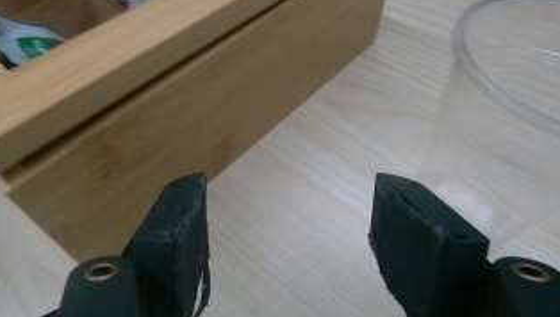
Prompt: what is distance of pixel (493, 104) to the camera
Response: It's roughly 11.4 cm from the lens.

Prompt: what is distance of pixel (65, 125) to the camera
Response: It's roughly 11.5 cm from the lens.

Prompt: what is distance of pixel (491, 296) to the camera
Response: It's roughly 6.9 cm from the lens.

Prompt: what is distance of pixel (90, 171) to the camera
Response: It's roughly 13.3 cm from the lens.

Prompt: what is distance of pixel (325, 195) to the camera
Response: It's roughly 20.0 cm from the lens.

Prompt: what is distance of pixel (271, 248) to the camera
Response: It's roughly 18.1 cm from the lens.

